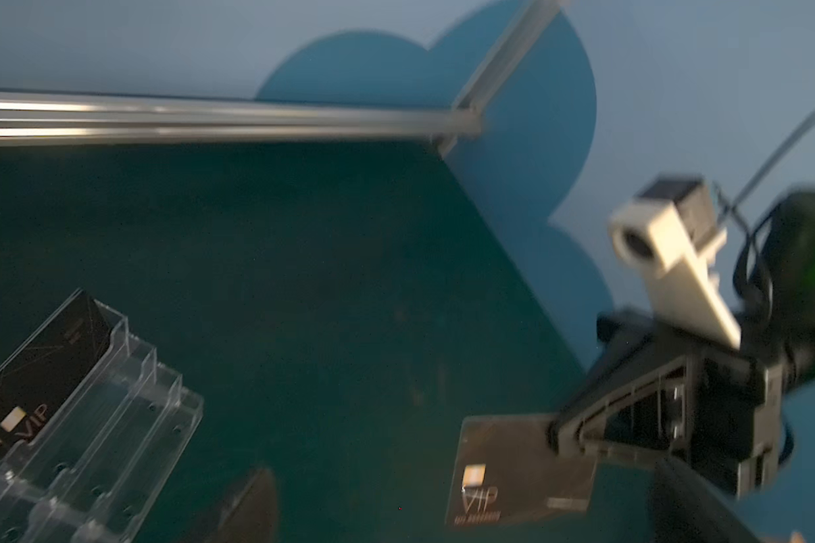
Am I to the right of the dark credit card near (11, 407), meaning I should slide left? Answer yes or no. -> yes
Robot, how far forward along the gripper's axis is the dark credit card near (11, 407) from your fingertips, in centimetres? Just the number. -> 10.9
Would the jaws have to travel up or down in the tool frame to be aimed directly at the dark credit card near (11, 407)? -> down
